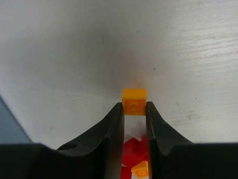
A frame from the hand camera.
**Question:** With the gripper opened to 3.2cm, will the small orange lego seen at (134, 98) fit between the fingers? Return JSON.
**Answer:** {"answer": true}

**Question:** How far from the camera would you say the small orange lego seen at (134, 98) is? I need it in cm. Round it. Return JSON.
**Answer:** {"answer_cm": 14}

